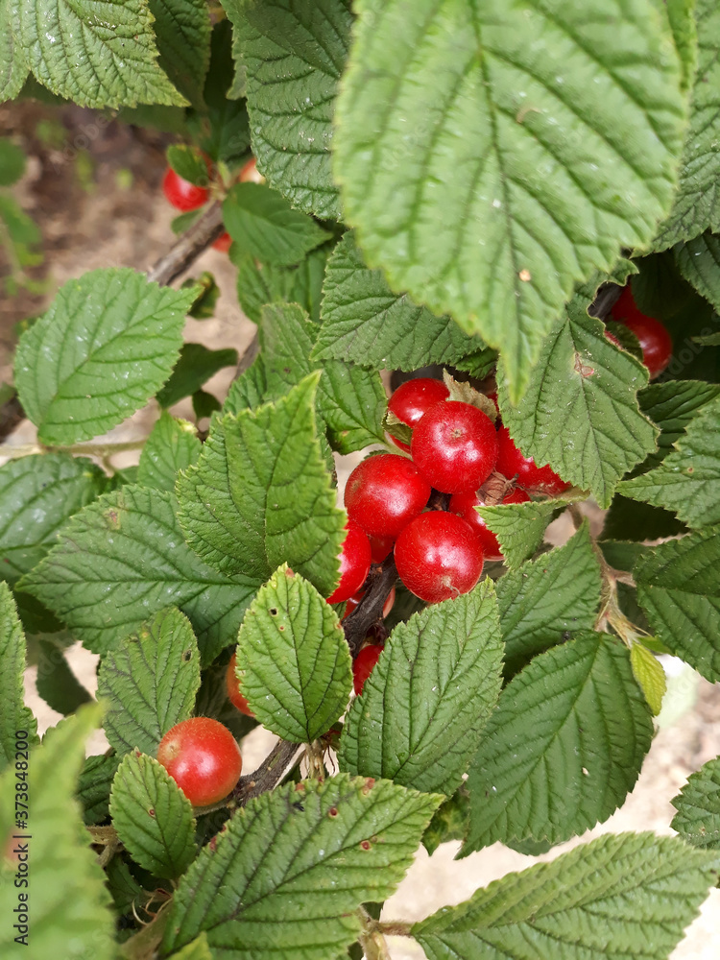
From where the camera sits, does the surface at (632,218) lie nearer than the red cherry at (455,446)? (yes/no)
yes
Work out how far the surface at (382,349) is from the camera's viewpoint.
13.9 centimetres
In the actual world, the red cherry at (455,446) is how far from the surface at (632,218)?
4.2 centimetres
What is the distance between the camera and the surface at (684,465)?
13.1 centimetres
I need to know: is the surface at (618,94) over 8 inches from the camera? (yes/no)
no
